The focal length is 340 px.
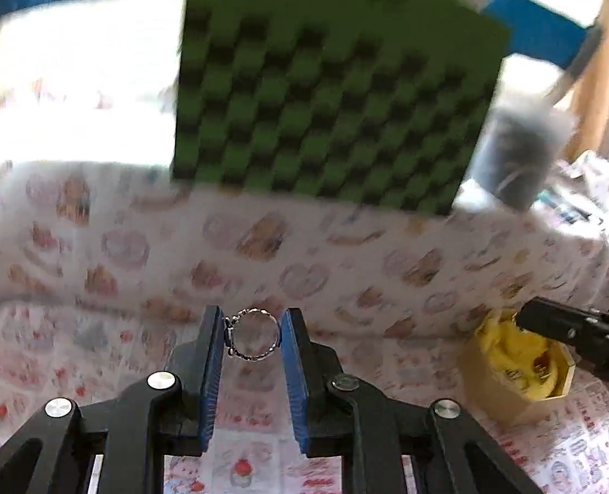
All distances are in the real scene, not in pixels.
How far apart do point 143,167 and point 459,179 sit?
199 millimetres

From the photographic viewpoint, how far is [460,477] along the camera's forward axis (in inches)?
1.98

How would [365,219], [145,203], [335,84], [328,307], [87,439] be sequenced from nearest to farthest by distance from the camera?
[87,439] < [335,84] < [145,203] < [365,219] < [328,307]

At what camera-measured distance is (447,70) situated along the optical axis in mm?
153

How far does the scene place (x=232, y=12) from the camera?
123mm

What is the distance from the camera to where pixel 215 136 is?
161 millimetres

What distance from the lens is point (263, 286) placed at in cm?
25.5

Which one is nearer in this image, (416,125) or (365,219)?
(416,125)

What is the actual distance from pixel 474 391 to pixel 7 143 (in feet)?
1.384

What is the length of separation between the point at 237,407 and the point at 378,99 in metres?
0.210

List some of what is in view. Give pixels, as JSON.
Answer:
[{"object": "small silver ring", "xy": [253, 343]}]

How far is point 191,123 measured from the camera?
0.154 metres

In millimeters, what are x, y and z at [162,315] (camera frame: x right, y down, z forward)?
(-115, 58, 258)

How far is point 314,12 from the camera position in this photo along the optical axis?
0.422 feet

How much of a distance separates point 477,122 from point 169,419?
207 mm

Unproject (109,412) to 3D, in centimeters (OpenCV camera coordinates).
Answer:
(-4.5, 4.1, 6.4)

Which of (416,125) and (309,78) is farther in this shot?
(416,125)

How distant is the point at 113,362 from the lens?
20.7 centimetres
